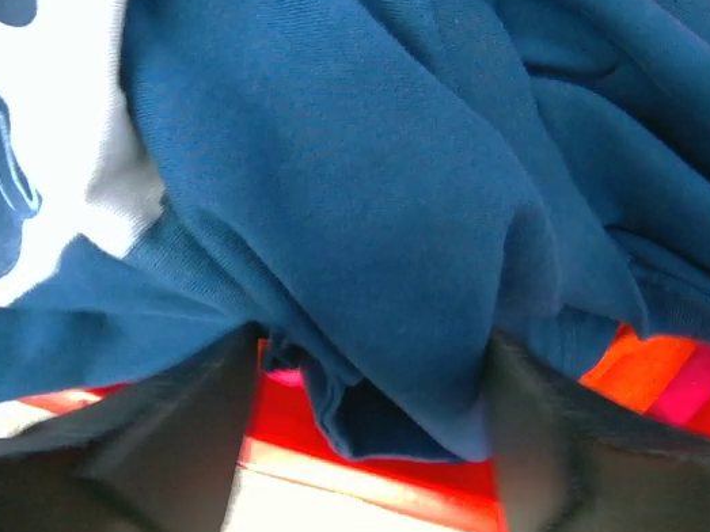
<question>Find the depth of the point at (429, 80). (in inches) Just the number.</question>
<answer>4.3</answer>
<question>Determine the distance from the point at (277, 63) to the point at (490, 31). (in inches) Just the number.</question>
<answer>2.0</answer>
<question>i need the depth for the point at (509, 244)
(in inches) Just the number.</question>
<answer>4.5</answer>
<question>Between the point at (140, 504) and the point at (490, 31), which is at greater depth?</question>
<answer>point at (490, 31)</answer>
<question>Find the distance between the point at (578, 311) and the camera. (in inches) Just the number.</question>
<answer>6.4</answer>
